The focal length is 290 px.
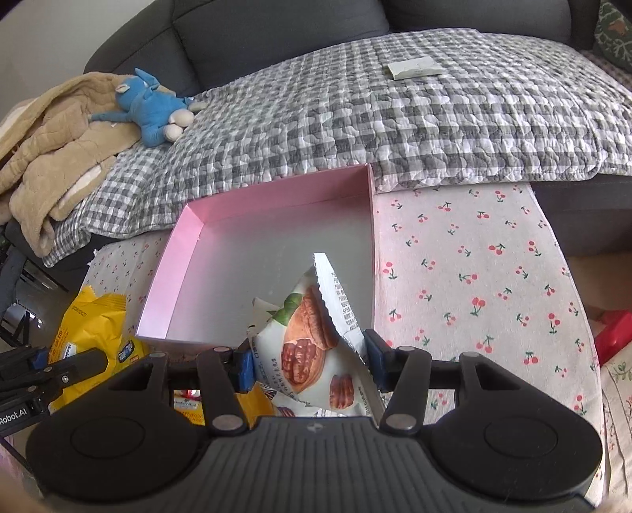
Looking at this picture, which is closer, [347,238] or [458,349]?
[458,349]

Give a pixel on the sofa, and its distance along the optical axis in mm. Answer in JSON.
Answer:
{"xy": [276, 23], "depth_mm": 553}

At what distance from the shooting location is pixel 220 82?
68.3 centimetres

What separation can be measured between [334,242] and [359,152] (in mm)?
112

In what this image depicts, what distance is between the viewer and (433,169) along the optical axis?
29.4cm

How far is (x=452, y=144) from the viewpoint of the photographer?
282 millimetres

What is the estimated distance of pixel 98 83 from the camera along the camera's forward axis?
632 millimetres

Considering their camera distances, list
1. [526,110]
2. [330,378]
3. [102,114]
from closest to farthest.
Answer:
[330,378] → [526,110] → [102,114]

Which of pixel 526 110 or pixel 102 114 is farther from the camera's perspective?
pixel 102 114

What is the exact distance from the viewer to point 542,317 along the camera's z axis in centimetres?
19.6

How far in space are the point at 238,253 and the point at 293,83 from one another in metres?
0.387

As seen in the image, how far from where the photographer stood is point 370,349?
0.110 meters

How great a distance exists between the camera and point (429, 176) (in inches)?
11.74

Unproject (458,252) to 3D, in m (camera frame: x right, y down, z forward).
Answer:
(0.140, -0.015, 0.259)

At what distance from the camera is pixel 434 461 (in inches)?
1.68

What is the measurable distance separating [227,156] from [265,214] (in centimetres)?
11.7

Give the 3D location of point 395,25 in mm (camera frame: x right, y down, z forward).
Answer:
(215, -633, 549)

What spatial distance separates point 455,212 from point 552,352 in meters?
0.177
